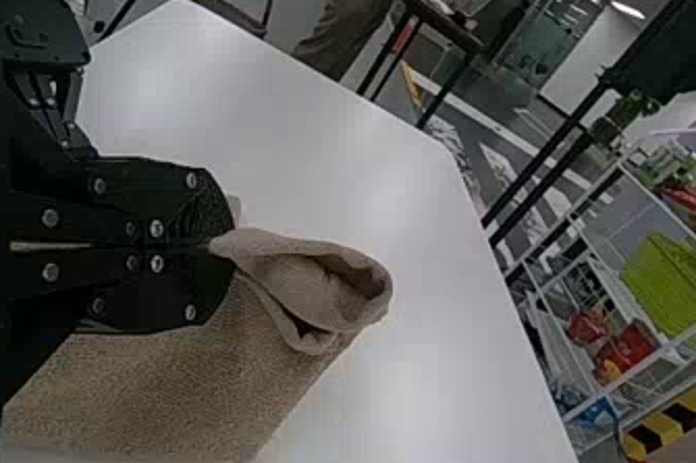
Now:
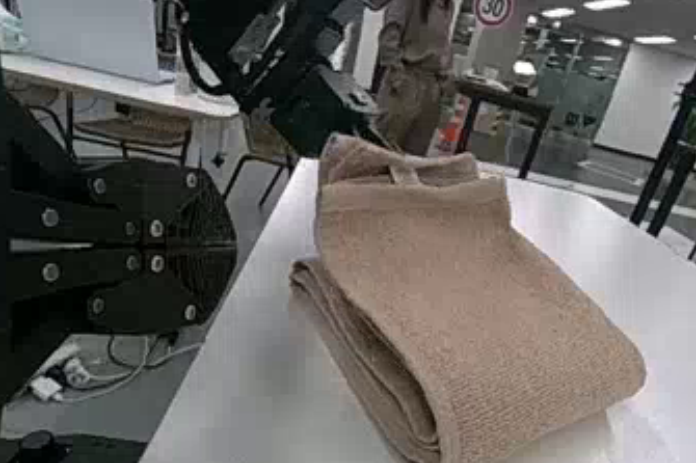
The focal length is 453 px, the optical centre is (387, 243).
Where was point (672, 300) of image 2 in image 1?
[430, 270]
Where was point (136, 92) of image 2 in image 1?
out of view
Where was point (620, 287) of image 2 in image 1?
[390, 247]
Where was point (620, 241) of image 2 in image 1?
[434, 204]
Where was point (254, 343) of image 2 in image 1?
out of view
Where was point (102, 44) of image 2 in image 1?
out of view
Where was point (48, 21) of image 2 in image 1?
out of view
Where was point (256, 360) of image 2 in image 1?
out of view
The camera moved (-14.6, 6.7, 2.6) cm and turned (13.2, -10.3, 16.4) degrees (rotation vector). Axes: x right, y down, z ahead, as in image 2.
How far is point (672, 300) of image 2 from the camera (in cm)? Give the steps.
Same point in image 1: (430, 270)
Lens distortion: small
With the camera's turn undone = (430, 270) rotated by (-13.2, 10.3, -16.4) degrees = (539, 353)
Disparity in x = 539 − 672 = -133 px
Pixels from centre = 539 − 387 = 152 px
Depth = (focal length × move right − pixels from centre × move ahead) / disparity = (453 × (-14.6) − 152 × 2.6) / (-133) = (-6613.8 − 395.2) / (-133) = -7009 / (-133) = 52.7 cm
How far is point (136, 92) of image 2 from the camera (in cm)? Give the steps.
Same point in image 1: out of view, so can't triangulate
Depth by eye ≈ 120.1 cm
